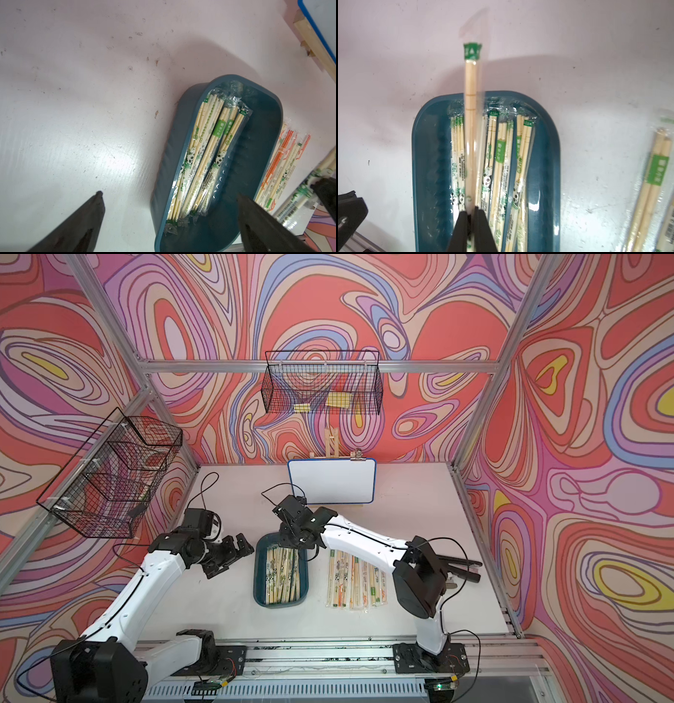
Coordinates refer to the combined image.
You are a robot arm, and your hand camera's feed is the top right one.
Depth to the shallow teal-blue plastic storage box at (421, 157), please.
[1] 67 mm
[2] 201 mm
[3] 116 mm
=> 2
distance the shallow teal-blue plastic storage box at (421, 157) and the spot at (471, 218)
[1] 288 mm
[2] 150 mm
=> 2
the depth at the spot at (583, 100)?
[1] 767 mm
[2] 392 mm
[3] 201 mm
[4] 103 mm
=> 3
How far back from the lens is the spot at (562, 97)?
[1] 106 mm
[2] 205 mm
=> 2
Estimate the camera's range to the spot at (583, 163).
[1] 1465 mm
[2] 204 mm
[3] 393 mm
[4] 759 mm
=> 2
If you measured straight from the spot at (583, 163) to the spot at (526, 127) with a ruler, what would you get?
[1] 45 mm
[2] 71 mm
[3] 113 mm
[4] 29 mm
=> 2
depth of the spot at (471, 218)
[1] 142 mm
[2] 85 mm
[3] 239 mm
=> 2
